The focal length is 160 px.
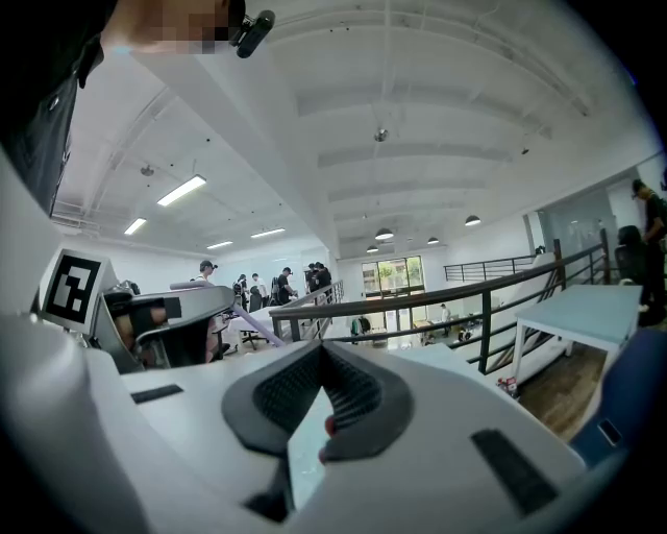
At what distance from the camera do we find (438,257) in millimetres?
5743

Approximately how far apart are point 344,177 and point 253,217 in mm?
3191

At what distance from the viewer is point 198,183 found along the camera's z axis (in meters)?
1.73

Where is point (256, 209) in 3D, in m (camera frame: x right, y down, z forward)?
(-2.126, -1.768, 4.407)

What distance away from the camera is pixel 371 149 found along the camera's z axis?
2758 millimetres

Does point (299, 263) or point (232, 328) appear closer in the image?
point (232, 328)

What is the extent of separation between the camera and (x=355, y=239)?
6.53 metres

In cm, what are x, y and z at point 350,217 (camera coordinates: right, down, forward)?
(83.4, -177.4, 542.9)

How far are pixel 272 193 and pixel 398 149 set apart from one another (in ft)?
10.51

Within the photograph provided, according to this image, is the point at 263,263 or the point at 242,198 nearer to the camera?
the point at 242,198

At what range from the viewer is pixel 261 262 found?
5.33m

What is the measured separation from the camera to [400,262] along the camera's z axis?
6.07 metres

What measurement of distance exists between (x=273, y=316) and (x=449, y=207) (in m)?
6.51

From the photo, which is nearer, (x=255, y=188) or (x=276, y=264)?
(x=255, y=188)

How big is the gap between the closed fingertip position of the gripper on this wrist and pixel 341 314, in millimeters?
901

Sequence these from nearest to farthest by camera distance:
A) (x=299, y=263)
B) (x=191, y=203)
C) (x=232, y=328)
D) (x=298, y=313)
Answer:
(x=298, y=313), (x=232, y=328), (x=191, y=203), (x=299, y=263)

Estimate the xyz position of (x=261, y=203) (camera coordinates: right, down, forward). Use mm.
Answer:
(-1909, -1838, 4203)

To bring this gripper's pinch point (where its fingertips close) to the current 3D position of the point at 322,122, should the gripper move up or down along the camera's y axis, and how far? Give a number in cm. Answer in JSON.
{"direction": "up", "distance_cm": 239.8}

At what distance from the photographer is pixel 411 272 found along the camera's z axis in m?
5.95

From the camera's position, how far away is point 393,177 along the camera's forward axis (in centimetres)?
365.3

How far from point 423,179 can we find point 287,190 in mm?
4214

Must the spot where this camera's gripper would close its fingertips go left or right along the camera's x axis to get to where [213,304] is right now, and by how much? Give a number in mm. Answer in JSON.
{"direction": "left", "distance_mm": 108}

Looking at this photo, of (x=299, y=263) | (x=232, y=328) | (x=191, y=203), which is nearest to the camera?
(x=232, y=328)

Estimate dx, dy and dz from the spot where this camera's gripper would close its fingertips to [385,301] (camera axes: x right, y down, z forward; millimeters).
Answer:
(367, 162, 832)

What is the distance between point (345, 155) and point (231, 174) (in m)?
2.42

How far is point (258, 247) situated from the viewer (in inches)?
213.66

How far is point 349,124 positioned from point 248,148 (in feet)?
7.26
